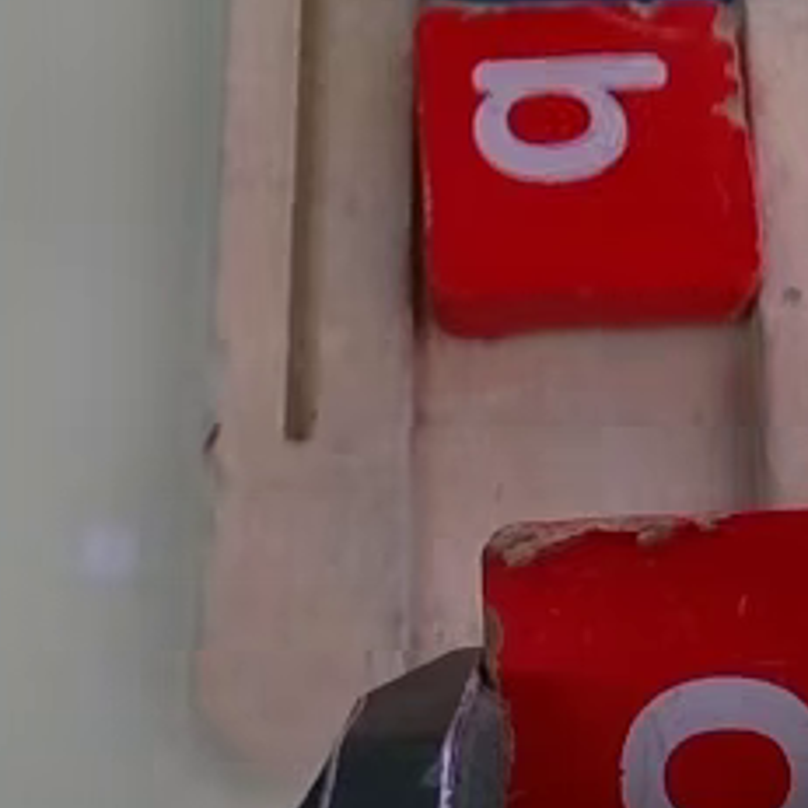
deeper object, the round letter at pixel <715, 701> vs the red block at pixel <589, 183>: red block
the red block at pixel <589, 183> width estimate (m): 0.03
